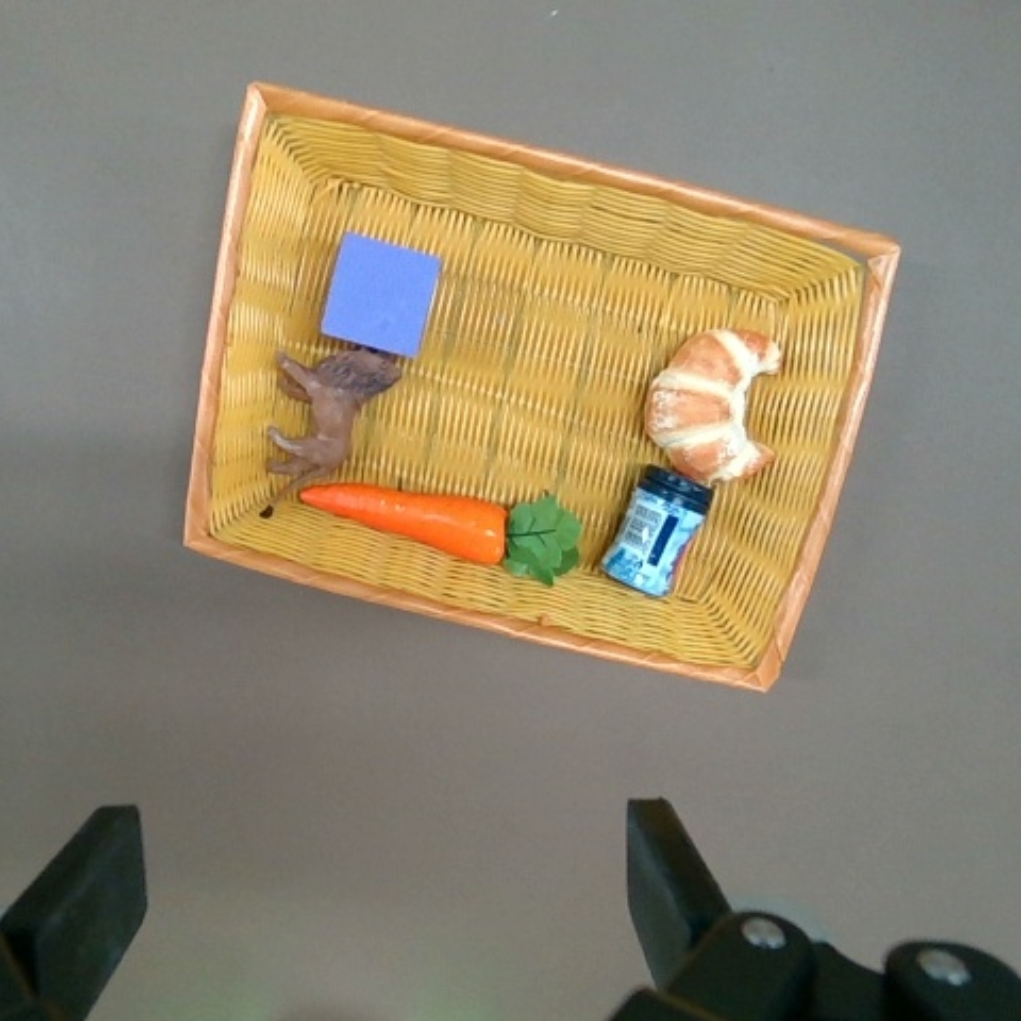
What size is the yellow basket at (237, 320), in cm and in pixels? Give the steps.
Physical size ≈ 38.9 cm
Opposite edges: (210, 316), (841, 469)
Size in pixels = sqrt((841 - 210)^2 + (469 - 316)^2) = 649 px
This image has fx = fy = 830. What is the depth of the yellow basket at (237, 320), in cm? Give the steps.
Depth = focal length * physical size / size in pixels = 830 * 38.9 / 649 = 49.7 cm
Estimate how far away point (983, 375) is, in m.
0.543
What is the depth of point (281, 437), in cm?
54.2
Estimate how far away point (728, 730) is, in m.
0.592
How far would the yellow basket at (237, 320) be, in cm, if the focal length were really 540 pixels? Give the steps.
Depth = focal length * physical size / size in pixels = 540 * 38.9 / 649 = 32.4 cm
